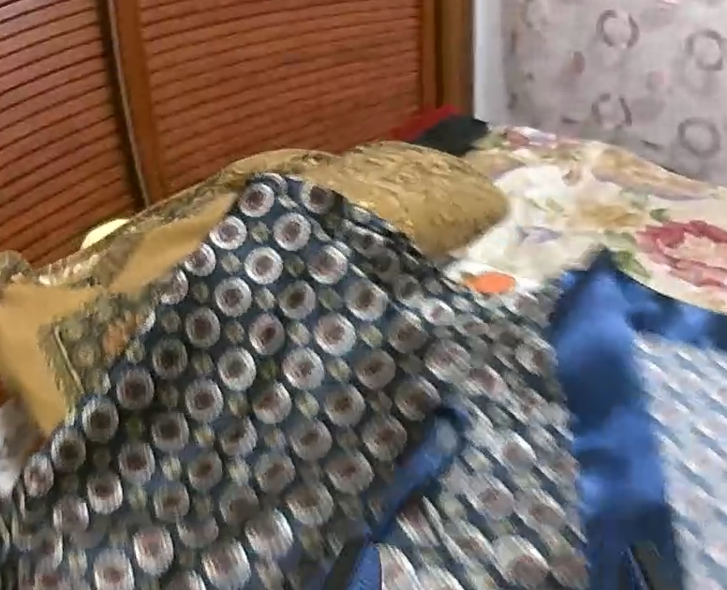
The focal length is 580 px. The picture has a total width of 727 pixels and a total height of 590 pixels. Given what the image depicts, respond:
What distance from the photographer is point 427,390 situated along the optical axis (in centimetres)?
23.3

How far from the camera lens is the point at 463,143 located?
1264 millimetres

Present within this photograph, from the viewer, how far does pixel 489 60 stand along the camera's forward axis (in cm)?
215.5

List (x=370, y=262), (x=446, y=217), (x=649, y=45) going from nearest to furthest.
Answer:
(x=370, y=262) → (x=446, y=217) → (x=649, y=45)

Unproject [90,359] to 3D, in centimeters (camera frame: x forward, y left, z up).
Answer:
(23.8, 12.4, -2.3)

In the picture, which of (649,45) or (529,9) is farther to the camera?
(529,9)

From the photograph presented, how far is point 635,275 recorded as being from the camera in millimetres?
841

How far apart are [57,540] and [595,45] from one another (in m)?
2.11

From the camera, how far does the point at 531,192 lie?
109.2 cm

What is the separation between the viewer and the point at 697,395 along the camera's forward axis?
21.5 cm

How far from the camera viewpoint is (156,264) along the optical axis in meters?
0.30

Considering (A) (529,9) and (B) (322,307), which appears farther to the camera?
(A) (529,9)

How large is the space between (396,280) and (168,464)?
136mm

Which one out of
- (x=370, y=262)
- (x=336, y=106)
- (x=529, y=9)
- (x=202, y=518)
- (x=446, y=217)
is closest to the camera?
(x=202, y=518)

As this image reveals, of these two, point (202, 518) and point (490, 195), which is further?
point (490, 195)

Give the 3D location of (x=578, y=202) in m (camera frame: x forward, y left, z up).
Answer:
(1.093, -0.419, 0.196)

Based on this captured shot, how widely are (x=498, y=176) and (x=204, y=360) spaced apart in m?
0.98

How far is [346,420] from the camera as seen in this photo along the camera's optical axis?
0.756ft

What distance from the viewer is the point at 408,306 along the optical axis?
27.3 cm

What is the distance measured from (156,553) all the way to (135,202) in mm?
778

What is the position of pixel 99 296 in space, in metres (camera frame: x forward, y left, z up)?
(0.266, 0.132, 0.005)

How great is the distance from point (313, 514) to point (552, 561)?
8.8 cm
